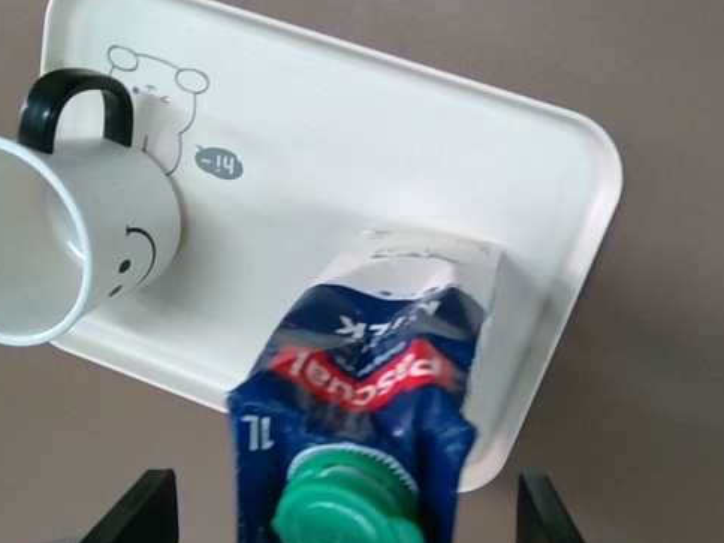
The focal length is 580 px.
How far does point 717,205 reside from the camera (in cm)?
27.0

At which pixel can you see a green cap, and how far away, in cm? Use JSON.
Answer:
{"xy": [353, 524], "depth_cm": 12.3}

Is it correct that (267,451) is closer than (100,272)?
Yes

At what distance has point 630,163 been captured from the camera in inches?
10.78

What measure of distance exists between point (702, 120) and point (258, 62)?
0.718ft

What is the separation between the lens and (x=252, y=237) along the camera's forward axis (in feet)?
1.08

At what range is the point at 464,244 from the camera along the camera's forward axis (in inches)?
10.99

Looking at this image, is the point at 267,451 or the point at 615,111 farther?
the point at 615,111

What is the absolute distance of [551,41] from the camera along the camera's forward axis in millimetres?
268

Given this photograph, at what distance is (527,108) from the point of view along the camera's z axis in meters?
0.28

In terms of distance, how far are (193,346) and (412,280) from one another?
19.5cm

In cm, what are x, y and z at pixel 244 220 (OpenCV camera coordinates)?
(-6.5, -2.8, 32.7)

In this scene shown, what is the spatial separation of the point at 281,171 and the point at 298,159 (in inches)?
0.45

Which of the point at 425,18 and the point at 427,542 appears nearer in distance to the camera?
the point at 427,542

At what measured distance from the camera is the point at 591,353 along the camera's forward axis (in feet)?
0.99

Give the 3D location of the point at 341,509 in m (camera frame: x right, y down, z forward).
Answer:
(-0.004, 0.051, 0.124)

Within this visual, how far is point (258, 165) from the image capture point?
31.6cm

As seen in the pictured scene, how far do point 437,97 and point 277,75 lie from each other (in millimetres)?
83

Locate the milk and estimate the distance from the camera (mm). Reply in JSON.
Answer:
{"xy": [356, 394], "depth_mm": 157}
